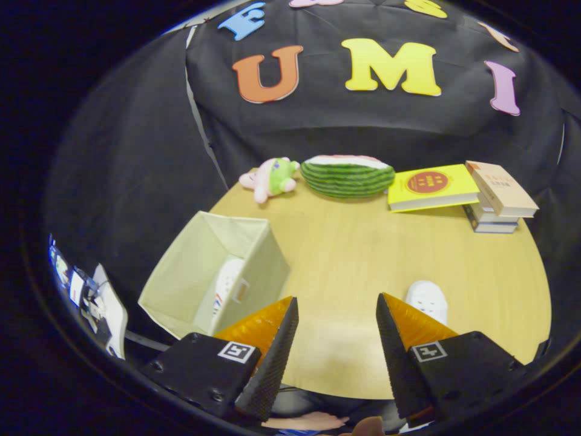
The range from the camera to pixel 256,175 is 69.1 centimeters.
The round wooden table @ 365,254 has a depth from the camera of 42.2 centimeters.
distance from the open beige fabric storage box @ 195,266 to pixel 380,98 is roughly 81.5 centimeters
